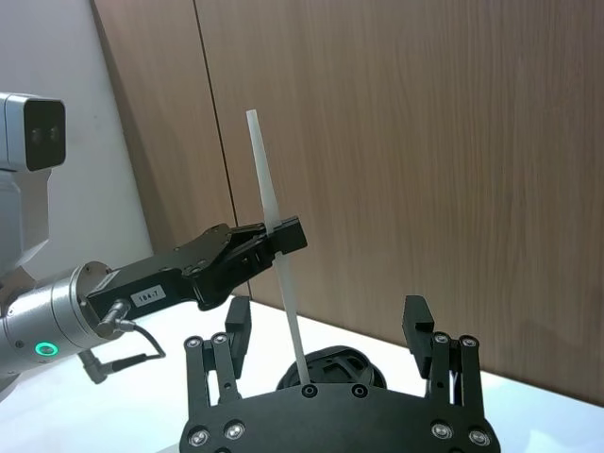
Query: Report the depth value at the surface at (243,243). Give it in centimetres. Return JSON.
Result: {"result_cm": 26}
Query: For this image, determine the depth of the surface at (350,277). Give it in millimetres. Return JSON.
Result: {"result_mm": 520}
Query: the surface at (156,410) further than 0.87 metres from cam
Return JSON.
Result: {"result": false}
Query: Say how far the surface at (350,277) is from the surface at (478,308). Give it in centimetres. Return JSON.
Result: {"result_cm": 17}
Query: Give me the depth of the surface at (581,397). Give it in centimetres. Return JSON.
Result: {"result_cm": 37}
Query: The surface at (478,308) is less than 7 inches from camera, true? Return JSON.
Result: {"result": false}
